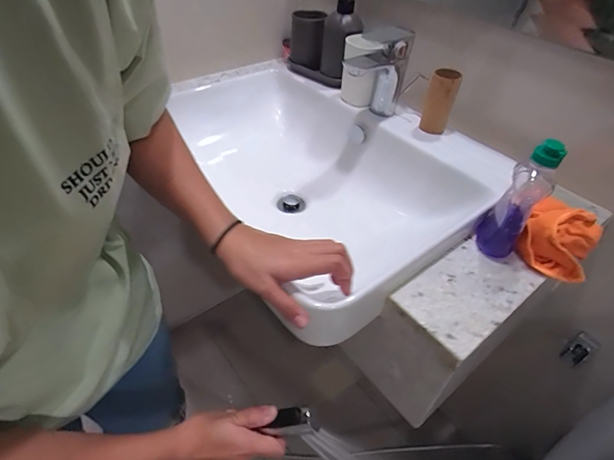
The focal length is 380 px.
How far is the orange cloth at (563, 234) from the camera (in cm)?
51.2
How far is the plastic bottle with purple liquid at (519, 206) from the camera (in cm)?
48.5
